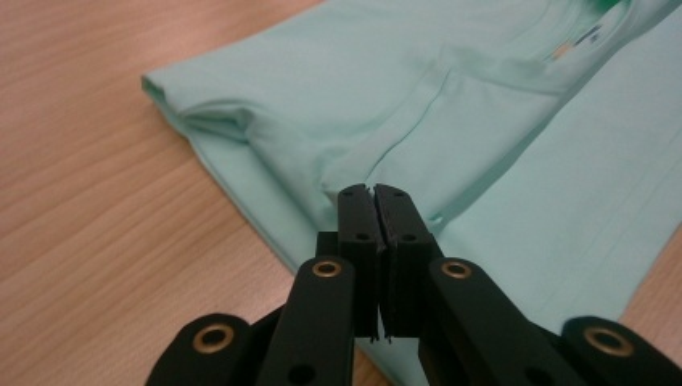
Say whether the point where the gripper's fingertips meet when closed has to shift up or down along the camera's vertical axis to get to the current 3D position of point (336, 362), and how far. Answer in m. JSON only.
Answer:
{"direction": "down", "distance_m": 0.017}

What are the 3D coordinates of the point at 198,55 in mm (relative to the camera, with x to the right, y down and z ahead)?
(-78, -75, 189)

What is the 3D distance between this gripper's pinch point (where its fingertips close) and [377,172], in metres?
0.027

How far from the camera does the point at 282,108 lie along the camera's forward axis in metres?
0.164

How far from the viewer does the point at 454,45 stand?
0.626ft

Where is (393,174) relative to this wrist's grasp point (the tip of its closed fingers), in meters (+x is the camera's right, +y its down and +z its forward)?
(0.011, -0.015, 0.022)

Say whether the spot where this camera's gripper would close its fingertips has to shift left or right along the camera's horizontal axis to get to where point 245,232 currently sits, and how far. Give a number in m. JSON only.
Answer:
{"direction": "left", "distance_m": 0.046}

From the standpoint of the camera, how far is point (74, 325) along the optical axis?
117 millimetres

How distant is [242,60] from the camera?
7.38 inches

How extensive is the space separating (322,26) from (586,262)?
0.179m

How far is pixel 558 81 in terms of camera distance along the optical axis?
6.87 inches

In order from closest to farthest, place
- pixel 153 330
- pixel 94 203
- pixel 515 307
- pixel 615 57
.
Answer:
pixel 515 307, pixel 153 330, pixel 94 203, pixel 615 57

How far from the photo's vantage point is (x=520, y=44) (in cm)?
19.3

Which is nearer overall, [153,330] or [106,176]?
[153,330]

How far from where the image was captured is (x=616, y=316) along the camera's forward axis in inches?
4.12

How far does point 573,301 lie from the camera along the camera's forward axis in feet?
0.317

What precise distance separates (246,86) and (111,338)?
0.394ft

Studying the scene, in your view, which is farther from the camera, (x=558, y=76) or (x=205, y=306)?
(x=558, y=76)

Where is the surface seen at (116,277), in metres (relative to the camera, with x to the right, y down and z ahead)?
(-0.081, 0.030, 0.125)

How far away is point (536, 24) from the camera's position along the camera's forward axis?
0.665 feet

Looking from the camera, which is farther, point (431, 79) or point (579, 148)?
point (431, 79)

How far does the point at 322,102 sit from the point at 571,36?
0.148 meters

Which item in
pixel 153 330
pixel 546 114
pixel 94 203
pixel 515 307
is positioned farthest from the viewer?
pixel 546 114

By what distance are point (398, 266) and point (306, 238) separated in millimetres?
45

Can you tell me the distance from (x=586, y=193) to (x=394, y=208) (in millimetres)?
87

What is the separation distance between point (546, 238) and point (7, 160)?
22.6 centimetres

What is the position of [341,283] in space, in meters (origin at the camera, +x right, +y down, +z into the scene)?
(0.000, 0.017, 0.067)
